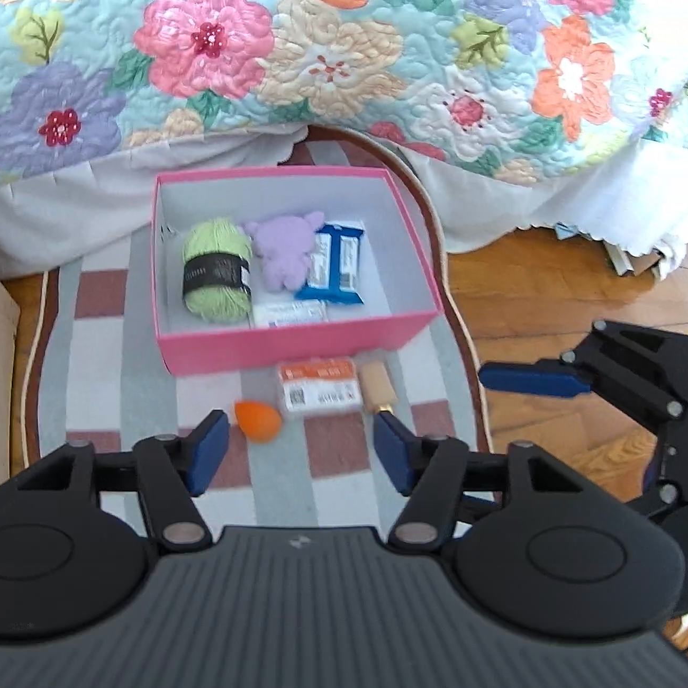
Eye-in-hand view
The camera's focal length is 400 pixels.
Prompt: If you edit the photo so the tan tube and the green yarn ball trade places, would the green yarn ball then be on the left or right of the tan tube?
Response: right

Prompt: Does the green yarn ball lie within pixel columns width / 2 to width?
Response: no

